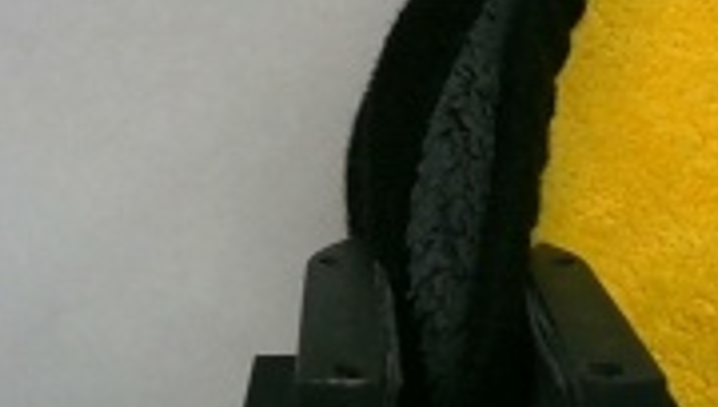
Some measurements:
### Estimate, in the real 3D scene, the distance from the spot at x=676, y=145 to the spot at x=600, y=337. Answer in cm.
The estimated distance from the spot at x=600, y=337 to the spot at x=676, y=145 is 6.3 cm.

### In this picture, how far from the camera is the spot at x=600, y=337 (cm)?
The spot at x=600, y=337 sits 8.2 cm from the camera.

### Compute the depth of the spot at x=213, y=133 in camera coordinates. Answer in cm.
From the lens, the spot at x=213, y=133 is about 15.9 cm away.

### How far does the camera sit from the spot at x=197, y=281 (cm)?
From the viewpoint of this photo, the spot at x=197, y=281 is 14.6 cm away.

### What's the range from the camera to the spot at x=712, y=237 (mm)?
From the lens, the spot at x=712, y=237 is about 126 mm away.

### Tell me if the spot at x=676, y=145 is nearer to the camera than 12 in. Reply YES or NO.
YES

